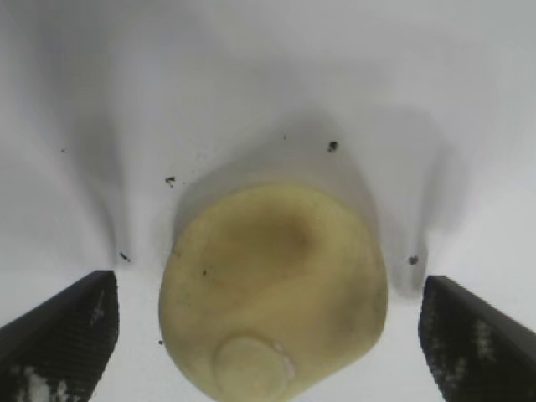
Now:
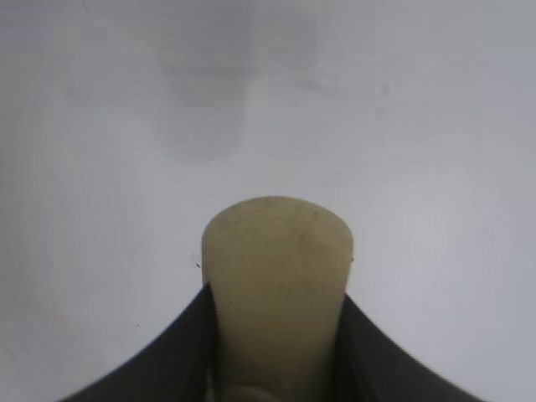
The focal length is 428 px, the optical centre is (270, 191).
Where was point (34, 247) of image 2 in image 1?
out of view
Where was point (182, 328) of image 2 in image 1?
on the gripper
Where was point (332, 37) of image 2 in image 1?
out of view
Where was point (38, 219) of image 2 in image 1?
out of view
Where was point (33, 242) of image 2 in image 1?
out of view
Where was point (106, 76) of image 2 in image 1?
out of view
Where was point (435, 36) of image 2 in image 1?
out of view
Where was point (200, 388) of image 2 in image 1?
on the gripper
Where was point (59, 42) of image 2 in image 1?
out of view
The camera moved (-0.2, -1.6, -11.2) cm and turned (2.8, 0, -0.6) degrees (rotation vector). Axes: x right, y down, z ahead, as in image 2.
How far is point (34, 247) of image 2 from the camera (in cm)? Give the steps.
Same point in image 1: out of view, so can't triangulate
Estimated depth ≈ 24.4 cm
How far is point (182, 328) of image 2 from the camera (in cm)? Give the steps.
Same point in image 1: it moves with the camera, so can't triangulate
Estimated depth ≈ 8.7 cm
